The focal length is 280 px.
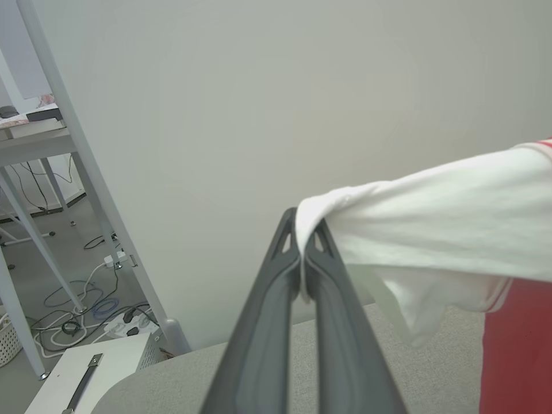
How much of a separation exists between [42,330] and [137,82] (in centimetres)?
125.4

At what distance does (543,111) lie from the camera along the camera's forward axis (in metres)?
0.56

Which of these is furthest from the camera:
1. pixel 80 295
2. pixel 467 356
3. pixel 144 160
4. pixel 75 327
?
pixel 80 295

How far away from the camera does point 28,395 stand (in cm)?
92.3

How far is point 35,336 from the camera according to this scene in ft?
3.85

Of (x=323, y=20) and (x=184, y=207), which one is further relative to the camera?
(x=184, y=207)

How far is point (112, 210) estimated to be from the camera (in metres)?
0.63

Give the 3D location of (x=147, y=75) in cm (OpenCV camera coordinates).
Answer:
(-23.1, -23.7, 50.4)

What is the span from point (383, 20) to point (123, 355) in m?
1.03

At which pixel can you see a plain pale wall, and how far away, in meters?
(327,87), 0.532 meters

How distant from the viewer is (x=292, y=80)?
52.4 cm

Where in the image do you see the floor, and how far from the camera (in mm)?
(126, 279), 1449 mm

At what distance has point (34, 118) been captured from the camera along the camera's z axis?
46.8cm

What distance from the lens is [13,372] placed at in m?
1.02

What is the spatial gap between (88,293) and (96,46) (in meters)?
1.34

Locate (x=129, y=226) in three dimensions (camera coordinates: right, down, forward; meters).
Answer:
(-0.332, 0.044, 0.654)

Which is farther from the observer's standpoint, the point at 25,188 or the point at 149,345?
the point at 25,188

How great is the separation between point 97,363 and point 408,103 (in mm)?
1029

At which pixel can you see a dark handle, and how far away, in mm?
(92, 367), 782 mm

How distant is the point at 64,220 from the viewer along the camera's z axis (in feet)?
7.99
